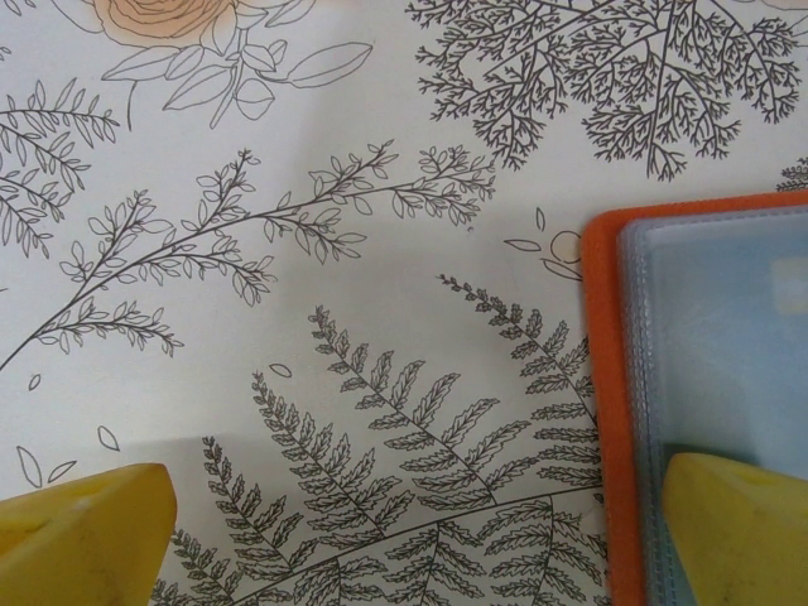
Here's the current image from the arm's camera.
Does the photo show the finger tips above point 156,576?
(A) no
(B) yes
(B) yes
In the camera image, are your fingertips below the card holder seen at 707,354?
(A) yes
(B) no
(A) yes
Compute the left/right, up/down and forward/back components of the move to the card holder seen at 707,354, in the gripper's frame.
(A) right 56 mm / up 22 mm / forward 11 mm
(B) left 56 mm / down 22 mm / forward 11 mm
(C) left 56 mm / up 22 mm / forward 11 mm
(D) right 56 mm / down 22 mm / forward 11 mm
(A) right 56 mm / up 22 mm / forward 11 mm
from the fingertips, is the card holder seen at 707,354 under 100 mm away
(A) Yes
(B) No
(A) Yes
